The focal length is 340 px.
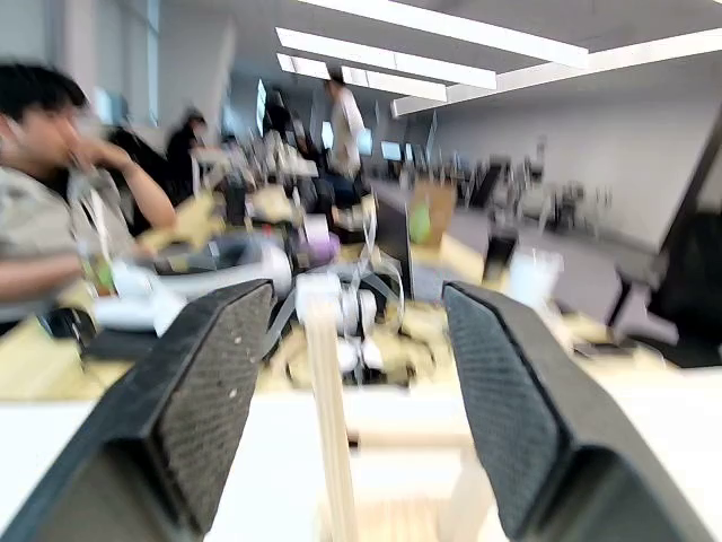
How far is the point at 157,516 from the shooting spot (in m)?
0.055

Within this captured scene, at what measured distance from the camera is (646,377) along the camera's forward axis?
62.5 cm

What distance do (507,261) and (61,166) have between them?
1233 mm

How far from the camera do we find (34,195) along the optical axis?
0.794 meters

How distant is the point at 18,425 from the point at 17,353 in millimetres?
166

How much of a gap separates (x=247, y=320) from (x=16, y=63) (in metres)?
1.122

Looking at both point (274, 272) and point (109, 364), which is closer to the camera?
point (109, 364)

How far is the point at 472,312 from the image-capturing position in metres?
0.079

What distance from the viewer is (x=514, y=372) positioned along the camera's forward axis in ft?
0.199

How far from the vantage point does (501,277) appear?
1029mm

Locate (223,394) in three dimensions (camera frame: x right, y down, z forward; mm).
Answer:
(-28, 24, 71)

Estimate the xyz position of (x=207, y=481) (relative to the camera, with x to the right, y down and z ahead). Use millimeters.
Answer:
(-28, 38, 64)

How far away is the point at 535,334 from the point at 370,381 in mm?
472

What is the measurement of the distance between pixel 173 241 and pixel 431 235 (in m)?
0.912

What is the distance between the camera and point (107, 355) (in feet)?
1.578

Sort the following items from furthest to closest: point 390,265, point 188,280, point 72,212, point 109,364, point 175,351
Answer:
point 72,212, point 390,265, point 188,280, point 109,364, point 175,351

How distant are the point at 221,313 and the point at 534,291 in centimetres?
77.1

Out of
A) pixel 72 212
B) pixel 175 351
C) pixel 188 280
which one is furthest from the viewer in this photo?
pixel 72 212

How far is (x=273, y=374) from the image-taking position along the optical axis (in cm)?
51.0

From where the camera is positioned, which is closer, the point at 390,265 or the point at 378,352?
the point at 378,352

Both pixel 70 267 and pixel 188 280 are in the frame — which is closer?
pixel 188 280

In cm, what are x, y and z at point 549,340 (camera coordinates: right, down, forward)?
(3.6, 1.1, 6.4)

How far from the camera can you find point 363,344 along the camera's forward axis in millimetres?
563
